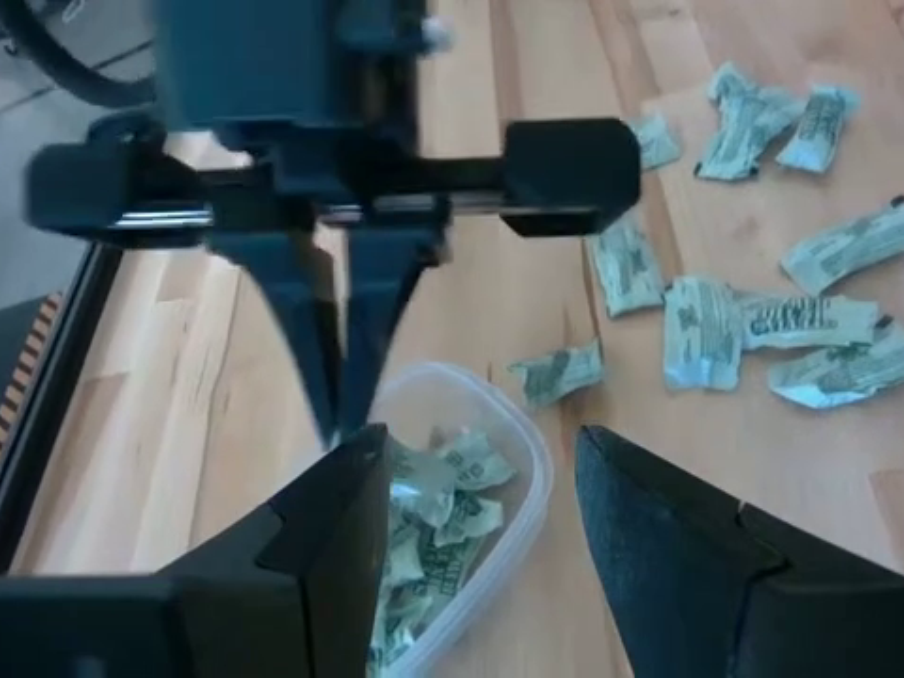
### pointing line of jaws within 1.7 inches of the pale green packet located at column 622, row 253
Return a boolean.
false

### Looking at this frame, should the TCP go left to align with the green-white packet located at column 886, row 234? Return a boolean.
false

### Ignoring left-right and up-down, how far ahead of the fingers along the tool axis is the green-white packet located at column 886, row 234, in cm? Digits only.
16.2

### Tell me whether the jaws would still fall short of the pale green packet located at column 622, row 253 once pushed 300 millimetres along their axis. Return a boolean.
false

